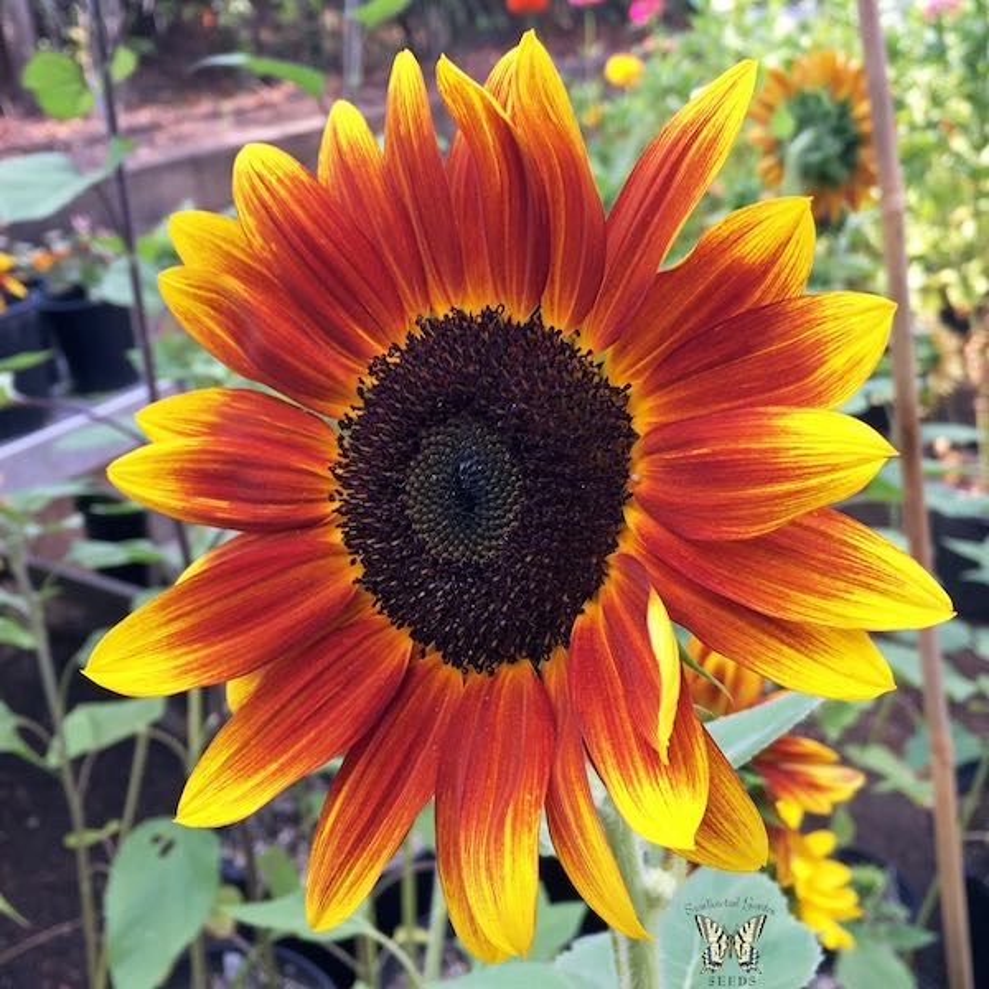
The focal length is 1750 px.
### Does the gap between the lens and the orange and yellow petal at (x=816, y=572) exceed 60 centimeters? Format: JSON
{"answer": false}

### Estimate how far from the lens the flower disc florets is. Give it in cm. Format: JSON
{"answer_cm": 30.2}

### Distance from camera to the spot at (x=389, y=487): does it exceed 20 centimeters? Format: JSON
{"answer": true}

### Say which is more distant from the camera: the spot at (x=795, y=468) or the sunflower at (x=503, y=488). Format: JSON
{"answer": "sunflower at (x=503, y=488)"}

### What depth does the camera see the spot at (x=322, y=566) at in cm? Format: JSON
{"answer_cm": 30.9}

